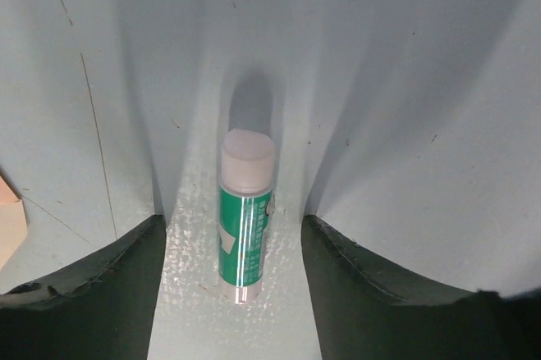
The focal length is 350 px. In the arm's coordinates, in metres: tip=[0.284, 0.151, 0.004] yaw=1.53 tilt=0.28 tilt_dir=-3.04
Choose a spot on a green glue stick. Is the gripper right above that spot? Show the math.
Green glue stick: pixel (246, 179)
Where the gripper would land: (232, 221)
Offset right in the image ≈ 0.006 m
Offset up in the image ≈ 0.034 m
Image right, in the arm's axes = (cos(yaw), sin(yaw)) = (cos(1.53), sin(1.53)) = (0.041, 0.999)
Image up, in the arm's axes = (-sin(yaw), cos(yaw)) = (-0.999, 0.041)
Move = offset right · image right + offset up · image up = 0.006 · (0.041, 0.999) + 0.034 · (-0.999, 0.041) = (-0.034, 0.007) m
Target = tip + move = (0.284, 0.151) + (-0.034, 0.007) = (0.250, 0.158) m
Distance to move = √((-0.034)² + 0.007²) = 0.035 m
Lined up (within 0.02 m)? 0.035 ≥ 0.02, so no
